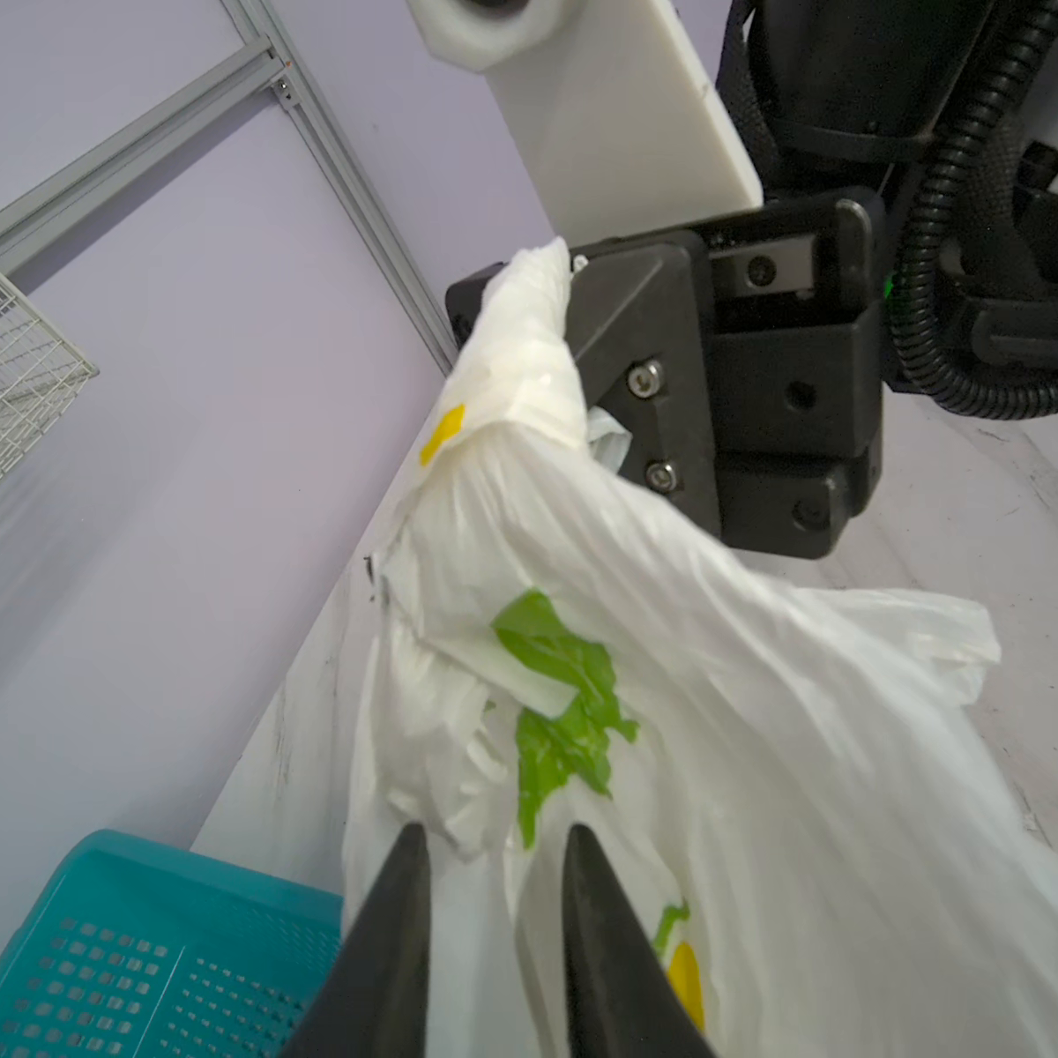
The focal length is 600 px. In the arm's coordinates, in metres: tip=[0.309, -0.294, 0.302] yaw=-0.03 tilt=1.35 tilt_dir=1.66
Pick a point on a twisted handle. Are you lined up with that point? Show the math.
Twisted handle: pixel (525, 367)
Where the gripper would land if lowered vertically: (495, 865)
Error right in the picture ≈ 0.033 m
Error up in the picture ≈ 0.039 m
Picture right, in the arm's axes = (cos(yaw), sin(yaw)) = (cos(-0.03), sin(-0.03)) = (1.000, -0.030)
Picture up, in the arm's axes = (-sin(yaw), cos(yaw)) = (0.030, 1.000)
Move = error right * picture right + error up * picture up = 0.033 * (1.000, -0.030) + 0.039 * (0.030, 1.000) = (0.034, 0.038) m
New position = tip + move = (0.309, -0.294) + (0.034, 0.038) = (0.343, -0.256) m
Distance to move = sqrt(0.034^2 + 0.038^2) = 0.051 m
Lined up (within 0.02 m)? 0.051 >= 0.02, so no
